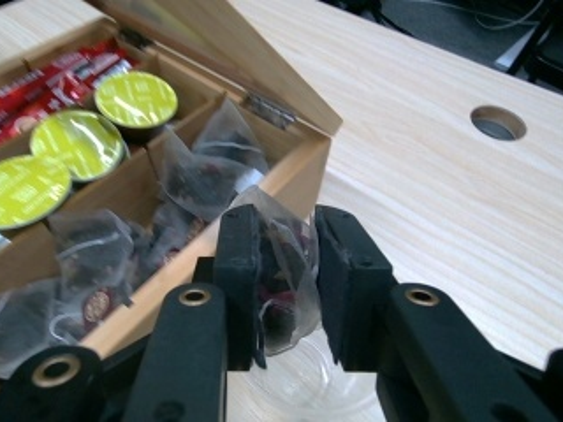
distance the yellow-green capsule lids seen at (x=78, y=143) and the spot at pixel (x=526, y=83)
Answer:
Approximately 437 mm
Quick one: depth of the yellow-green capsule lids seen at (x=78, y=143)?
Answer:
Approximately 227 mm
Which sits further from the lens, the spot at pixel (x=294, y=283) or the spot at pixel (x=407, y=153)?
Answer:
The spot at pixel (x=407, y=153)
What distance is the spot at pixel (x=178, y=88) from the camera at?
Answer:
Approximately 281 mm
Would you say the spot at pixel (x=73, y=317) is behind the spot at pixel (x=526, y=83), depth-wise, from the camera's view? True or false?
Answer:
False
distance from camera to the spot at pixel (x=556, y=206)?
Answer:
Approximately 321 mm
